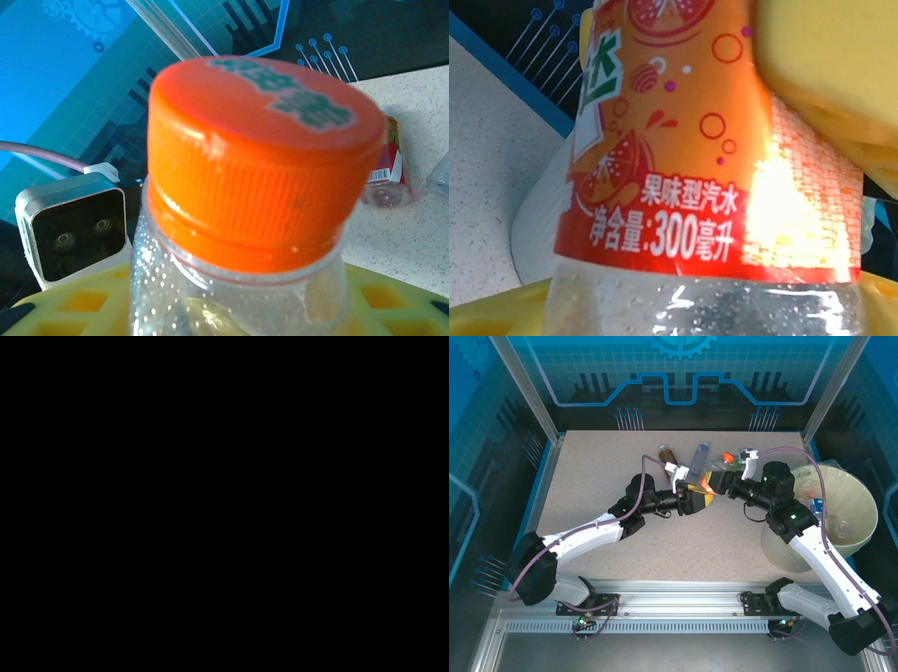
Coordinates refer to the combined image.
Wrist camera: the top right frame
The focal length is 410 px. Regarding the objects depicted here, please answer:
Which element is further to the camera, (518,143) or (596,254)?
(518,143)

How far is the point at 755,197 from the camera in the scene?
0.196ft

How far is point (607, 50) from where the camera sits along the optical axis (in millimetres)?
68

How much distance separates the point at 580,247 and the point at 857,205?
47 millimetres

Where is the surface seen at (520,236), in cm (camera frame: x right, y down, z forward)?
(-15.4, 6.8, 43.1)

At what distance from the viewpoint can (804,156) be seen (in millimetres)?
63

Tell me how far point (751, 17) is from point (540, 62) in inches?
26.21

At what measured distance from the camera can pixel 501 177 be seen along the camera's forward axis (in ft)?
1.627

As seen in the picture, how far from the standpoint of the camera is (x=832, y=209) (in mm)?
64

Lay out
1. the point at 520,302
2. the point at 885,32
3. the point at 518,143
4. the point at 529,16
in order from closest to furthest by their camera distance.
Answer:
the point at 885,32
the point at 520,302
the point at 518,143
the point at 529,16

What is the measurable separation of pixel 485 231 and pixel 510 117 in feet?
0.652

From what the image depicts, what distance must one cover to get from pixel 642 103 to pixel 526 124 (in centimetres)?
57.2

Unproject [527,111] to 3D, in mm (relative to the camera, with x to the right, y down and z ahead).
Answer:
(-212, -84, 613)

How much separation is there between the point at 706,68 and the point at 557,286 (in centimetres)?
4.1

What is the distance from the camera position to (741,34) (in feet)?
0.192

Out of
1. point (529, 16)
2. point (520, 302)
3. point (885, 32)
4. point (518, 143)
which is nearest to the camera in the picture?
point (885, 32)

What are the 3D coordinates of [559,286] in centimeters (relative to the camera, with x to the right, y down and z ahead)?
(-1.8, 1.9, 6.7)

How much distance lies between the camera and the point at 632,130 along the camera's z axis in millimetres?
62

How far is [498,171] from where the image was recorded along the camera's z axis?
0.500 m

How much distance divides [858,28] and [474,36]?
28.65 inches

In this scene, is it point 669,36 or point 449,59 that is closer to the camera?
point 669,36

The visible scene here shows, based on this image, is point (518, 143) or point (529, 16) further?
point (529, 16)

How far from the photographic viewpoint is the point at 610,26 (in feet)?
0.223
